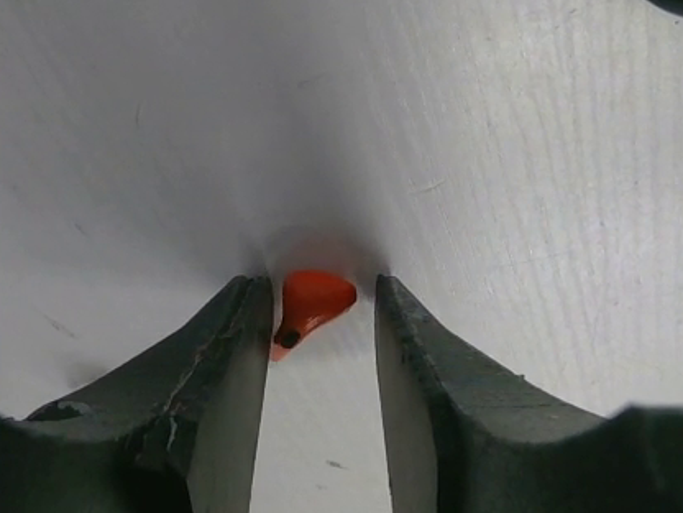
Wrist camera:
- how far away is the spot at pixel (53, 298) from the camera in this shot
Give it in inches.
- approx. 6 inches
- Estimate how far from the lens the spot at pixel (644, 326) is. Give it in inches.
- approx. 6 inches
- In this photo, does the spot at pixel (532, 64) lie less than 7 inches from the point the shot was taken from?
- yes
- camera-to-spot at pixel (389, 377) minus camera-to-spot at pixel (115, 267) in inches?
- approx. -2 inches
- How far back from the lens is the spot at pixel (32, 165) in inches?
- approx. 5 inches
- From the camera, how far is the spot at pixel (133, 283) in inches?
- approx. 6 inches
